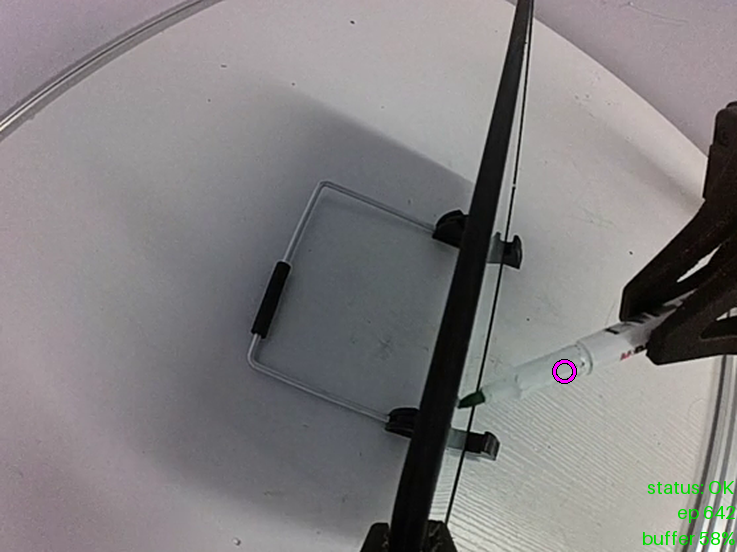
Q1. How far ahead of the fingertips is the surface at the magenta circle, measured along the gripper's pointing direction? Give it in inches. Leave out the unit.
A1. 1

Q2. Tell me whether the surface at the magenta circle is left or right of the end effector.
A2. right

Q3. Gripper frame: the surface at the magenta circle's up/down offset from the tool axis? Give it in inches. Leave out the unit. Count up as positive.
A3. +1

